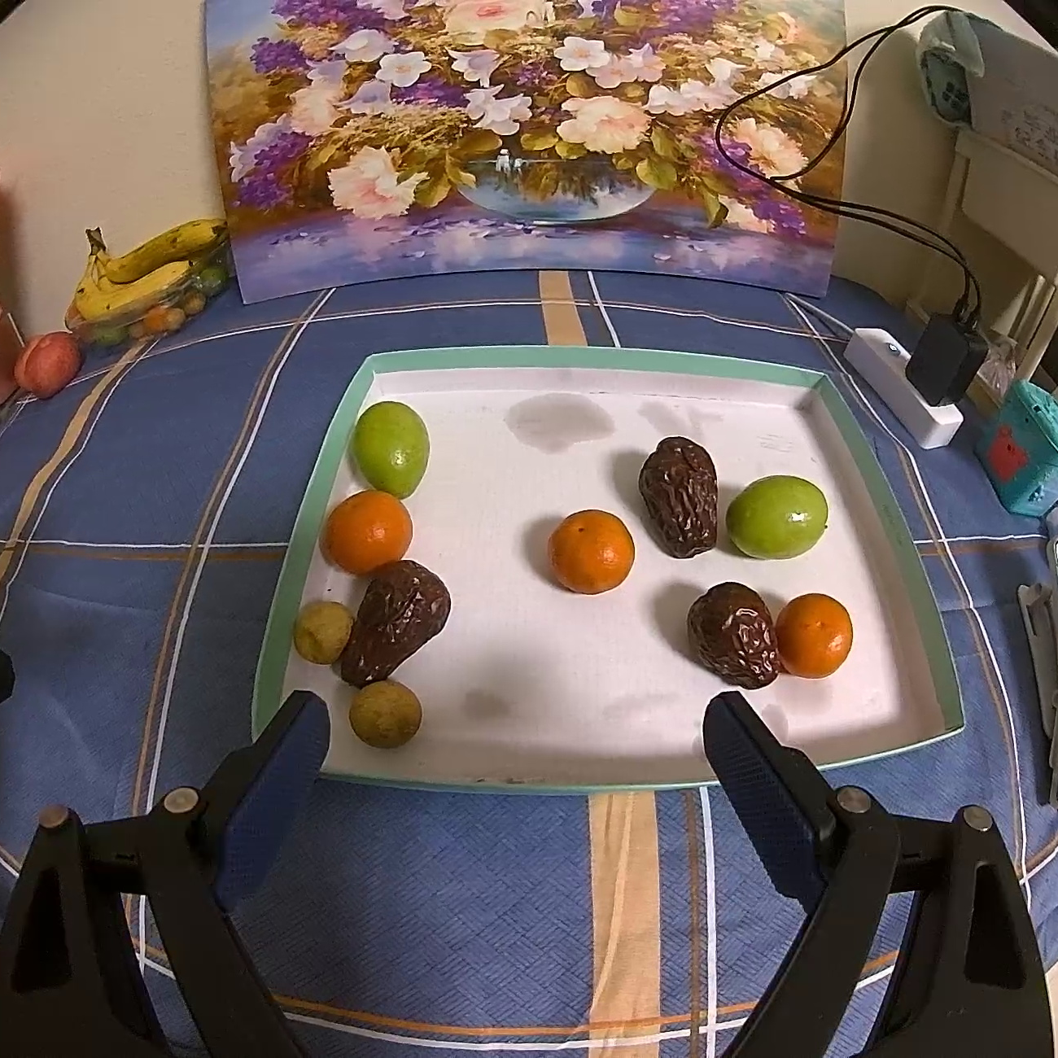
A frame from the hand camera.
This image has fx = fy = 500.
Input: After turning the picture upside down, would the larger green fruit seen at x=780, y=516 end up nearer the top edge than the white power strip?
Output: yes
Input: If you stood behind the lens, would the orange seen at x=589, y=548 be on your right compared to the larger green fruit seen at x=780, y=516?
Output: no
Input: Is the tray seen at x=544, y=688 more likely than the larger green fruit seen at x=780, y=516 to fit entirely within the robot hand?
Output: no
Input: If you removed whichever of the orange seen at x=589, y=548 or the white power strip is further left in the image, which would remain?
Output: the white power strip
Input: Rotating the image by a half turn, which half holds the white power strip, left or right?
Output: left
Input: If something moved straight from the lens to each object at the same pace, which trip, to the white power strip or the orange seen at x=589, y=548, would be quicker?
Output: the orange
